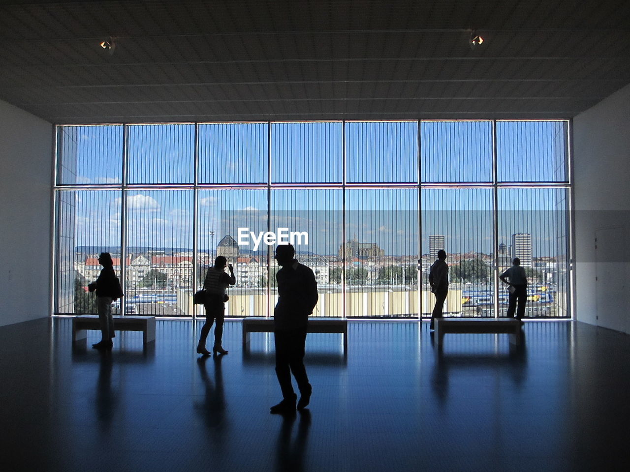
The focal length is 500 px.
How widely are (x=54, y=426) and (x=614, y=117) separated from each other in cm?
1061

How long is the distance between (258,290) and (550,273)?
6.90 meters

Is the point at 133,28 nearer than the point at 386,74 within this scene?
Yes

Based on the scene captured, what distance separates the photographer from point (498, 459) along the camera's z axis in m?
3.52

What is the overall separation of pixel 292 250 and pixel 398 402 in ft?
6.08

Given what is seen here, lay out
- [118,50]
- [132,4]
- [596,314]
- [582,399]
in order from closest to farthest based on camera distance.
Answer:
[582,399]
[132,4]
[118,50]
[596,314]

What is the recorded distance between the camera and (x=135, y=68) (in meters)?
8.80

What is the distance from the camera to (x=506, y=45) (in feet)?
25.9

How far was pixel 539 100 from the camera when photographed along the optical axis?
10414 millimetres

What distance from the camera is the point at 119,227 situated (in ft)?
40.3

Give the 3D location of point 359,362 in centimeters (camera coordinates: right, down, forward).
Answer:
(62, 175, 695)

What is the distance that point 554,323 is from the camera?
37.1 ft

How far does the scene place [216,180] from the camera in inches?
480

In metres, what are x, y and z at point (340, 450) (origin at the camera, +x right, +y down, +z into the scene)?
(0.19, 1.58, 3.69)

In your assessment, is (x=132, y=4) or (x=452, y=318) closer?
(x=132, y=4)

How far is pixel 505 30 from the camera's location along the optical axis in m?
7.36

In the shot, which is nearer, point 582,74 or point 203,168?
point 582,74

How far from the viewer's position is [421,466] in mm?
3412

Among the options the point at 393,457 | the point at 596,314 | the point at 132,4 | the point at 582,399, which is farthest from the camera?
the point at 596,314

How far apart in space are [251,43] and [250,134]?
4412 millimetres

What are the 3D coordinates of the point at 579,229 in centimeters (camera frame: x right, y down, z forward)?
(602, -14, 1143)

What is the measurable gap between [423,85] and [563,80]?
8.29ft

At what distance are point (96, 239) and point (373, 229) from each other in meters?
6.81
